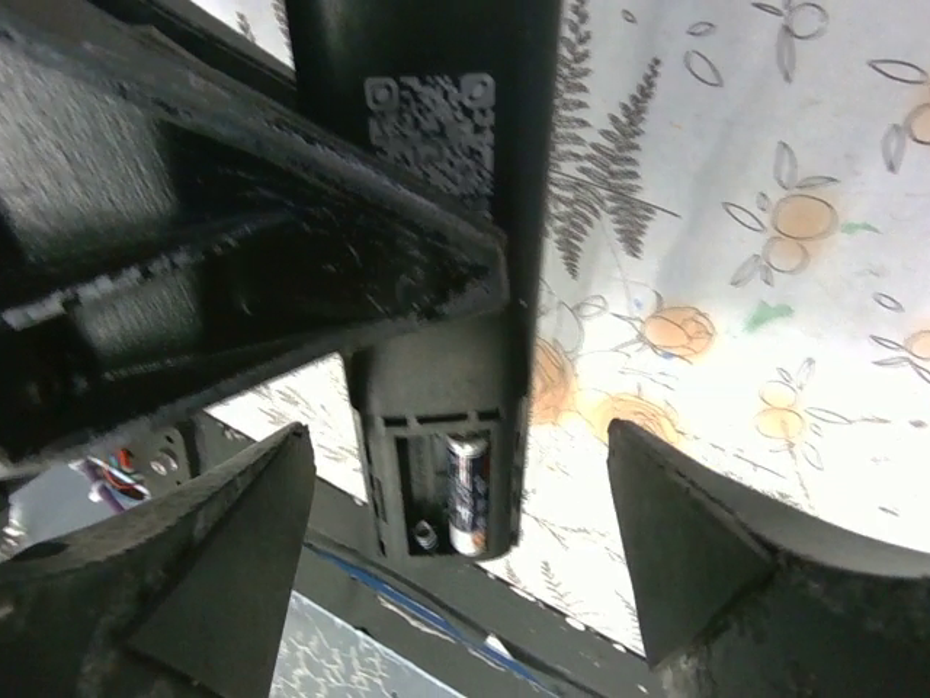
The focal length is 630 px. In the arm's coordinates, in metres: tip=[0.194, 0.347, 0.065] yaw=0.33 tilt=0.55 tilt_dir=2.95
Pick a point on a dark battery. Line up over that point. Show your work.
Dark battery: at (468, 447)
Where the gripper would land: (460, 433)
Gap right in the image ≈ 0.006 m
Gap up in the image ≈ 0.003 m
Image right, in the arm's axes = (cos(yaw), sin(yaw)) = (cos(0.33), sin(0.33)) = (0.946, 0.324)
Image up, in the arm's axes = (-sin(yaw), cos(yaw)) = (-0.324, 0.946)
Move = gap right × image right + gap up × image up = 0.006 × (0.946, 0.324) + 0.003 × (-0.324, 0.946) = (0.005, 0.005) m
Target = tip + move = (0.194, 0.347) + (0.005, 0.005) = (0.199, 0.352) m
Distance to move = √(0.005² + 0.005²) = 0.007 m
Lined up to begin with (within 0.02 m)? 0.007 < 0.02, so yes
